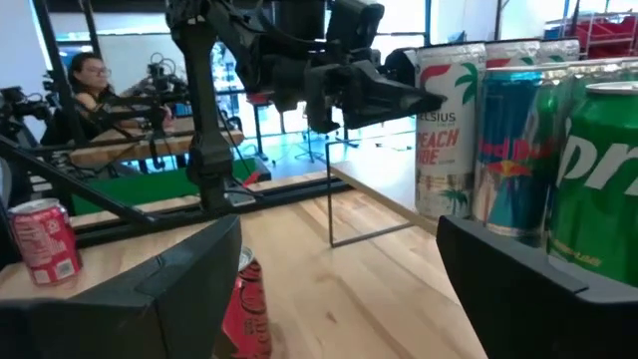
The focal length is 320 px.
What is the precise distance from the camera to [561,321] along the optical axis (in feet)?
0.200

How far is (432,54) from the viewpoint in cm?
26.6

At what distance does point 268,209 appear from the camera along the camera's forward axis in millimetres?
719

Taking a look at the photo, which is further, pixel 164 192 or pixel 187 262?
pixel 164 192

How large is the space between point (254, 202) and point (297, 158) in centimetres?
319.8

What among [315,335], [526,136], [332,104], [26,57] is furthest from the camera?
[26,57]

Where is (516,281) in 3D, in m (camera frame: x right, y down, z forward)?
(0.045, 0.023, 0.072)

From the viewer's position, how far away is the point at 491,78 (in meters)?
0.226

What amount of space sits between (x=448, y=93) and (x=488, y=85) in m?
0.036

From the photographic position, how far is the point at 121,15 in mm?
3417

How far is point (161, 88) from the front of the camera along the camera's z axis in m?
1.683

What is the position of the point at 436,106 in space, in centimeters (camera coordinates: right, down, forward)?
(9.8, -6.0, 26.8)

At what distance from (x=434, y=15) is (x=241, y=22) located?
4.236 meters

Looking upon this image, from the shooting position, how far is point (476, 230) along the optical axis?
92mm

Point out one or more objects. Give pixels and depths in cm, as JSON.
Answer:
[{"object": "person", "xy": [90, 69], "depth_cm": 169.6}]

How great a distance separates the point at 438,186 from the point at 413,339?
0.592 ft

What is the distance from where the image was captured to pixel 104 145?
4.983 feet

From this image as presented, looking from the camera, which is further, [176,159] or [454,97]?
[176,159]
